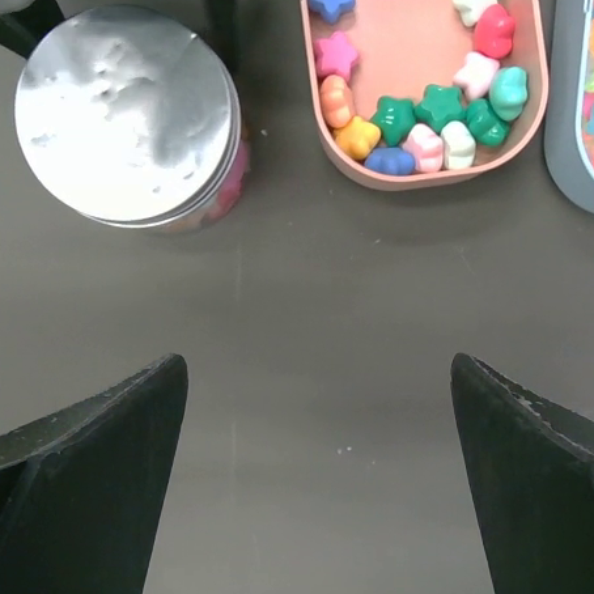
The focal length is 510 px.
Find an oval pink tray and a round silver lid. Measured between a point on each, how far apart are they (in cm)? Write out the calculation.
Oval pink tray: pixel (411, 38), depth: about 25.3 cm
Round silver lid: pixel (126, 107), depth: about 19.1 cm
Offset across the image: about 13.0 cm
Depth offset = 25.3 - 19.1 = 6.2 cm
Total distance = sqrt(offset across the image^2 + depth offset^2) = sqrt(13.0^2 + 6.2^2) = 14.4 cm
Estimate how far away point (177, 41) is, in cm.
19.1
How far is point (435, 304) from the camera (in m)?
0.27
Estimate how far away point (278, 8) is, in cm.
25.7
